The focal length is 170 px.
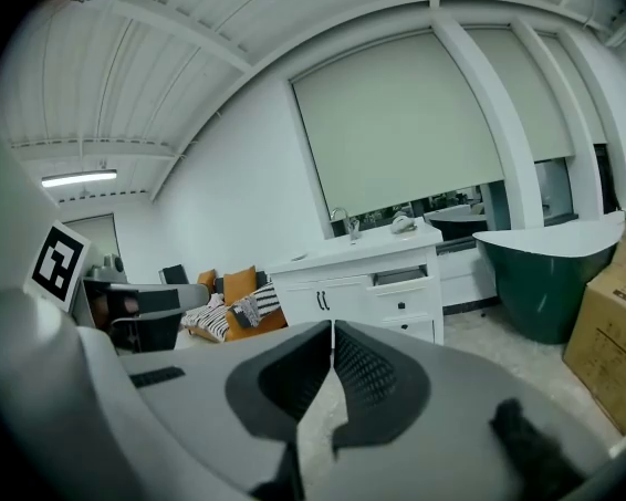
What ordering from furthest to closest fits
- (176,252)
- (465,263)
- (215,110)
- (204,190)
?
(176,252) > (204,190) > (215,110) > (465,263)

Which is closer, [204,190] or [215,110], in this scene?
[215,110]

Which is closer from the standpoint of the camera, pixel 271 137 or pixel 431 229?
pixel 431 229

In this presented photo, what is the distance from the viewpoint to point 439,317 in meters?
0.69

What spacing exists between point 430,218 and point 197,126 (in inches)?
121.96

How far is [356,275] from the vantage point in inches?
33.64

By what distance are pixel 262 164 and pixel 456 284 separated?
6.731 feet

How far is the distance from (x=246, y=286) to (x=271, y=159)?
1.33 metres

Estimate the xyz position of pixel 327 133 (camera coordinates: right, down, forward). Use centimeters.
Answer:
(12.1, -111.1, 137.1)

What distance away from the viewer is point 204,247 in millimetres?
2427

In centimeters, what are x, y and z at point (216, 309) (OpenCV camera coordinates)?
(-114.6, 69.4, 182.2)

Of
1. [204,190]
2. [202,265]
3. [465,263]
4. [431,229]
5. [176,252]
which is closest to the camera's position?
[431,229]

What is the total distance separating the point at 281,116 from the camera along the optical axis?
1352 millimetres

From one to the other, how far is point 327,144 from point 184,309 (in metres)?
1.66

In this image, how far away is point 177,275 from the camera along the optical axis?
9.764ft

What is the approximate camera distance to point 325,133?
1380 millimetres

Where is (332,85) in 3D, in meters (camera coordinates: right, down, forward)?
(0.147, -1.624, 1.214)

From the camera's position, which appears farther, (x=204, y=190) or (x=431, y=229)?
(x=204, y=190)

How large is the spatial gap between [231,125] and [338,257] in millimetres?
2109

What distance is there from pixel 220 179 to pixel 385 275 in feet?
7.11

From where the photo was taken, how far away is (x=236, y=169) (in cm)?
175.5

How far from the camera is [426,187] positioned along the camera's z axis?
3.648 ft

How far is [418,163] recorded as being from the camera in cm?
108.8
